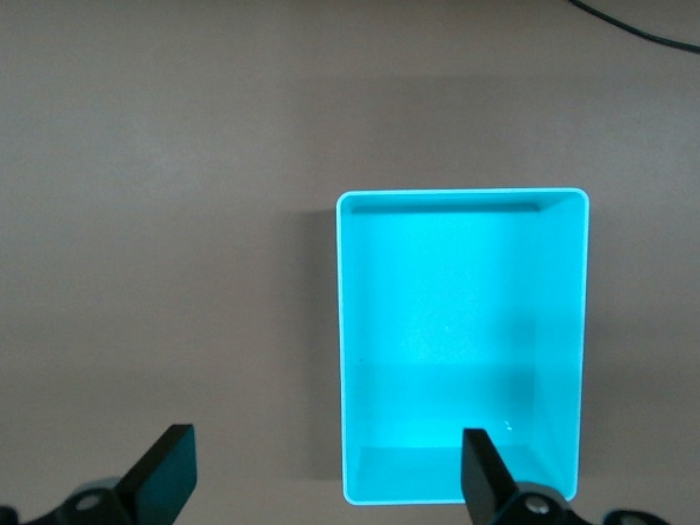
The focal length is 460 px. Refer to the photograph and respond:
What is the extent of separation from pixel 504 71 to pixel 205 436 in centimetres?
56.3

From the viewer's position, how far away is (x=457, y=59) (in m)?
0.514

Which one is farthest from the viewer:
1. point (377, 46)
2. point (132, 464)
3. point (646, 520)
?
point (132, 464)

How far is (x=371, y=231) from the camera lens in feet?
1.757

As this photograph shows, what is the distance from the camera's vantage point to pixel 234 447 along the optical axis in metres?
0.566

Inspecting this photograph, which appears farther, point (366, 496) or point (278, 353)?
point (278, 353)

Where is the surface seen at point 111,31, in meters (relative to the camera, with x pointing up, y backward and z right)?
(0.263, -0.526, -0.271)

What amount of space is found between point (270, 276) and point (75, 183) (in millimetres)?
253

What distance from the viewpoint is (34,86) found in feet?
1.755

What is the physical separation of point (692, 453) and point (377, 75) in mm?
598

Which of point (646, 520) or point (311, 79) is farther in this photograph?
point (311, 79)

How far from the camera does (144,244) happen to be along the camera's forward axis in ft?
1.795

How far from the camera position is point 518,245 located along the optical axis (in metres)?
0.530

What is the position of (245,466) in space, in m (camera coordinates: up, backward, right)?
(-0.257, -0.568, -0.131)

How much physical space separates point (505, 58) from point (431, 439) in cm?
45.9

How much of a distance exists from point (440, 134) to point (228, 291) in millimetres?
309

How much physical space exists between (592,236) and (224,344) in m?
0.458

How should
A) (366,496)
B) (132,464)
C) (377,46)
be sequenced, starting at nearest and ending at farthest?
(366,496) < (377,46) < (132,464)

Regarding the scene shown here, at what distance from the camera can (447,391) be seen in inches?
21.60

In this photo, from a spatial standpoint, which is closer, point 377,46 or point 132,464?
point 377,46

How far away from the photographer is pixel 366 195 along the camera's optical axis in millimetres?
438

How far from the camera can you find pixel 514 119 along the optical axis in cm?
51.7

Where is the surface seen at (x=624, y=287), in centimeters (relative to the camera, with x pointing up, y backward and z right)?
(-3.0, -52.9, 32.7)
